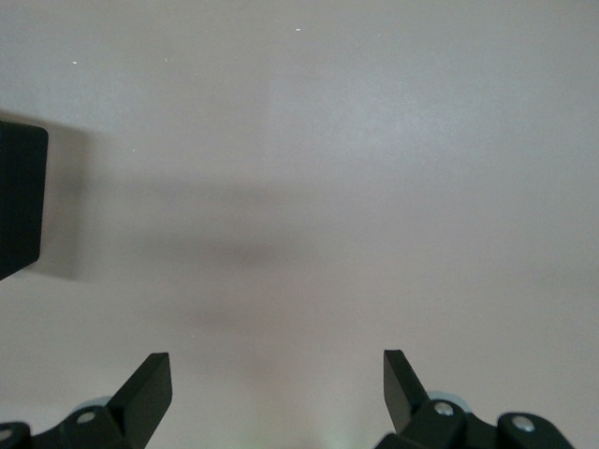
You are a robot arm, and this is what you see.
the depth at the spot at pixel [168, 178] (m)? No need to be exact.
About 0.57 m from the camera.

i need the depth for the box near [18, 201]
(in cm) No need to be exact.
Close to 52 cm.

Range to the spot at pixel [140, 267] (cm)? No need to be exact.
It's about 60 cm away.

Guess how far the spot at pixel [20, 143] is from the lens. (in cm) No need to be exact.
Its depth is about 50 cm.

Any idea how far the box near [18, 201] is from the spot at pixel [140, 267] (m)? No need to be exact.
~0.19 m

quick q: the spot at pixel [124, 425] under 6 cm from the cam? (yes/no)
No.

